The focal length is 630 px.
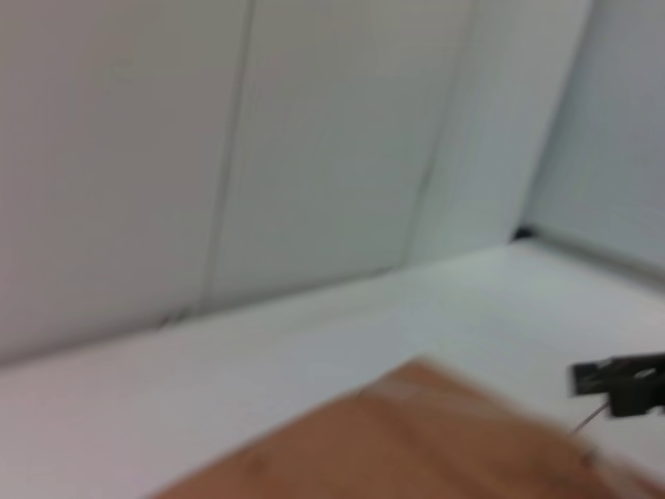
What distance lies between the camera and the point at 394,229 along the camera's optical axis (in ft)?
2.823

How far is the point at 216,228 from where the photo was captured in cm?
64.9

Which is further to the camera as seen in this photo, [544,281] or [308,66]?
[544,281]

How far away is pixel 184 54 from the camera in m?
0.551

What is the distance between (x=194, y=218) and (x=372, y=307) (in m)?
0.277

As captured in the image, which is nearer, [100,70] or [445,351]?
[100,70]

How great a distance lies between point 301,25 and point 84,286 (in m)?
0.322

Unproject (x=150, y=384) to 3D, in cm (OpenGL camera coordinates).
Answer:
(-15.8, -11.9, -57.2)

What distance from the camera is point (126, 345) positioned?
62.1 cm

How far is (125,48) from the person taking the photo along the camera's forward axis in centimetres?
51.5

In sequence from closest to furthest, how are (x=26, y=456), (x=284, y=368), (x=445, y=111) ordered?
(x=26, y=456) < (x=284, y=368) < (x=445, y=111)

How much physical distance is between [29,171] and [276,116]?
0.802 ft

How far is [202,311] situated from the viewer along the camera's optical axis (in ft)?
2.228

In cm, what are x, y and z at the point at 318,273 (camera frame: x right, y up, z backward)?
(-0.9, -2.7, -78.7)

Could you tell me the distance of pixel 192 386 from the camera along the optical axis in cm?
57.9

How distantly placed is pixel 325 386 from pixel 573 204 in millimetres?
701

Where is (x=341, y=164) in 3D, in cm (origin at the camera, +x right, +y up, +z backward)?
(1.8, 10.3, -74.0)

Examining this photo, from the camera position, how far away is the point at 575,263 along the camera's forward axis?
3.641 ft

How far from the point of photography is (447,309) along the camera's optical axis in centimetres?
83.2

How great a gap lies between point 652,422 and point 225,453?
417 millimetres

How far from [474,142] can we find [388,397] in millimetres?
461

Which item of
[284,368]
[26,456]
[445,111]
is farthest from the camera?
[445,111]

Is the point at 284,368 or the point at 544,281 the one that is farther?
the point at 544,281
